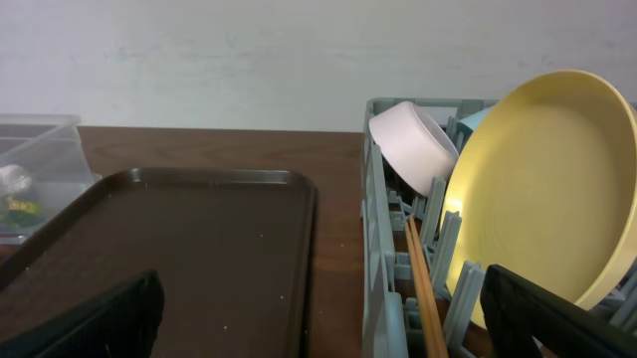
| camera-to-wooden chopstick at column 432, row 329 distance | 24 cm |
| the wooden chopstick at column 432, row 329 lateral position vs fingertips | 9 cm right |
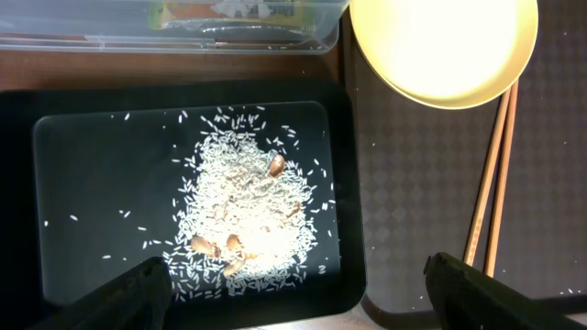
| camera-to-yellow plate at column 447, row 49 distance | 29 cm |
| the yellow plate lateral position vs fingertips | 15 cm right |
